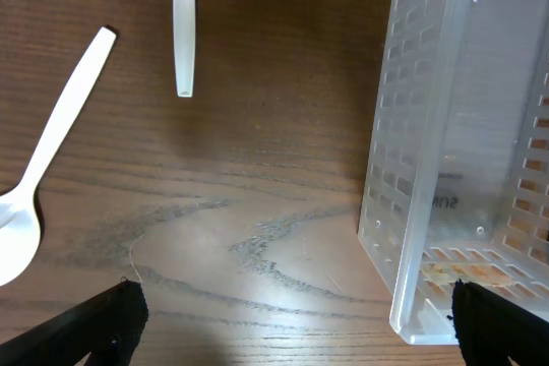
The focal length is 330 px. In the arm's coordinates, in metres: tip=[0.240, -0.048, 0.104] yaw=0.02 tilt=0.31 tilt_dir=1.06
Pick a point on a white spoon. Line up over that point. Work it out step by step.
White spoon: pixel (13, 220)
Going straight down, the gripper lands at: (264, 202)
Error right in the image ≈ -0.141 m
Error up in the image ≈ -0.005 m
Image right, in the arm's axes = (cos(yaw), sin(yaw)) = (cos(0.02), sin(0.02)) = (1.000, 0.020)
Image up, in the arm's axes = (-sin(yaw), cos(yaw)) = (-0.020, 1.000)
Move = error right · image right + error up · image up = -0.141 · (1.000, 0.020) + (-0.005) · (-0.020, 1.000) = (-0.141, -0.008) m
New position = tip + move = (0.240, -0.048) + (-0.141, -0.008) = (0.099, -0.056) m
Distance to move = √((-0.141)² + (-0.008)²) = 0.141 m
Lined up already (within 0.02 m)? 0.141 ≥ 0.02, so no
